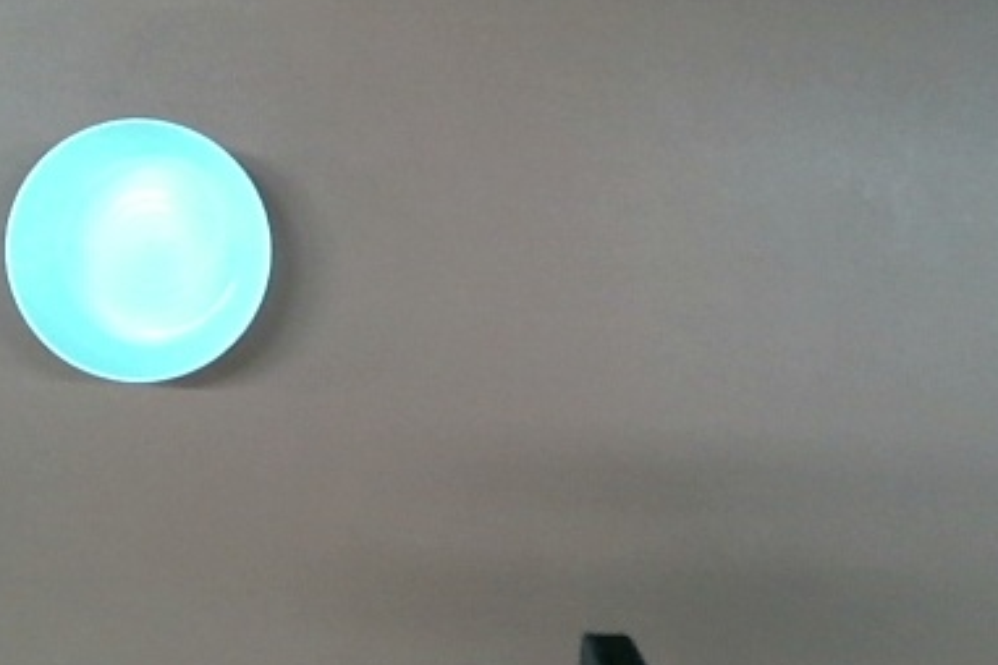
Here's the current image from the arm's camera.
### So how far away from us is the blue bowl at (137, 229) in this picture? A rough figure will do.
roughly 49 centimetres

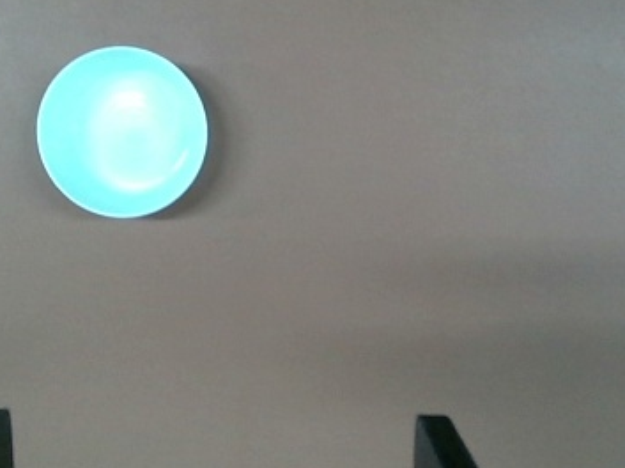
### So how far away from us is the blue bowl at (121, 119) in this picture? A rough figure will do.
roughly 51 centimetres

